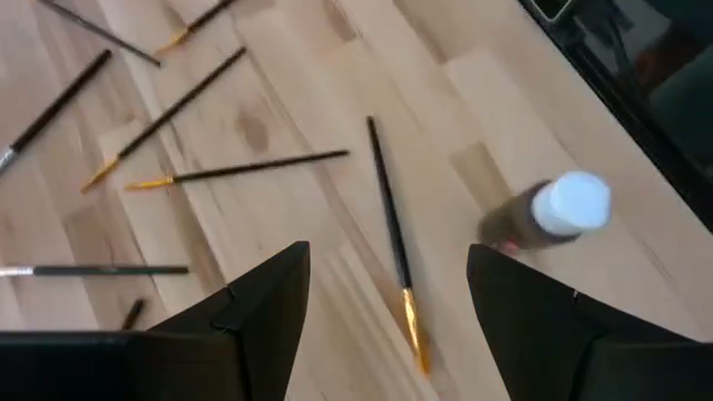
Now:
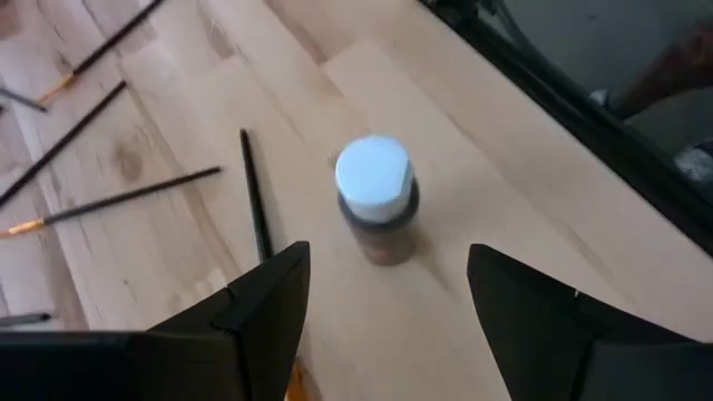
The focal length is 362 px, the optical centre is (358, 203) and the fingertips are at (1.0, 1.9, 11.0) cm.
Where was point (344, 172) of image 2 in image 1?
[565, 201]
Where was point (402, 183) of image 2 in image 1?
[602, 215]
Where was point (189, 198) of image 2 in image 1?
[319, 177]
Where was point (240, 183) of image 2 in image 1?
[367, 168]
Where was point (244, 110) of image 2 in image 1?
[368, 97]
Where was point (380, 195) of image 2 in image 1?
[586, 221]
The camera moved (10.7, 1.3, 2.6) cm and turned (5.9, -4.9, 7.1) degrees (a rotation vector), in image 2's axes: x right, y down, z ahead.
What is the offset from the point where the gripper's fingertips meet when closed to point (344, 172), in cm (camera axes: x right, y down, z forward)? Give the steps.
Match in image 1: (565, 201)
Lens distortion: small
Corrected for the turn = (565, 201) rotated by (-5.9, 4.9, -7.1) degrees = (609, 210)
Parallax in x = 609 − 344 = 265 px
Pixels from centre = 609 − 358 = 251 px
Depth = (focal length × move right − pixels from centre × move ahead) ÷ parallax = (362 × 10.7 − 251 × 2.6) ÷ 265 = (3873.4 − 652.6) ÷ 265 = 3220.8 ÷ 265 = 12.2 cm
Right of the camera = (x − centre x) × depth ÷ focal length = (344 − 358) × 12.2 ÷ 362 = -0.5 cm
Down from the camera = (y − centre y) × depth ÷ focal length = (172 − 203) × 12.2 ÷ 362 = -1.0 cm
From the fingertips = (right, down, depth) − fingertips = (-0.5, -1.0, 12.2) − (1.0, 1.9, 11.0) = (-1.5, -2.9, 1.2) cm
Would closing now pinch that exact spot? no
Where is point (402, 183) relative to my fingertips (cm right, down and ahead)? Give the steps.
Match in image 1: (602, 215)
Lens distortion: small
Corrected for the turn = (602, 215) rotated by (-5.9, 4.9, -7.1) degrees = (653, 220)
Parallax in x = 653 − 402 = 251 px
Pixels from centre = 653 − 358 = 295 px
Depth = (focal length × move right − pixels from centre × move ahead) ÷ parallax = (362 × 10.7 − 295 × 2.6) ÷ 251 = (3873.4 − 767) ÷ 251 = 3106.4 ÷ 251 = 12.4 cm
Right of the camera = (x − centre x) × depth ÷ focal length = (402 − 358) × 12.4 ÷ 362 = 1.5 cm
Down from the camera = (y − centre y) × depth ÷ focal length = (183 − 203) × 12.4 ÷ 362 = -0.7 cm
From the fingertips = (right, down, depth) − fingertips = (1.5, -0.7, 12.4) − (1.0, 1.9, 11.0) = (0.5, -2.6, 1.4) cm
Would closing now pinch that exact spot? no
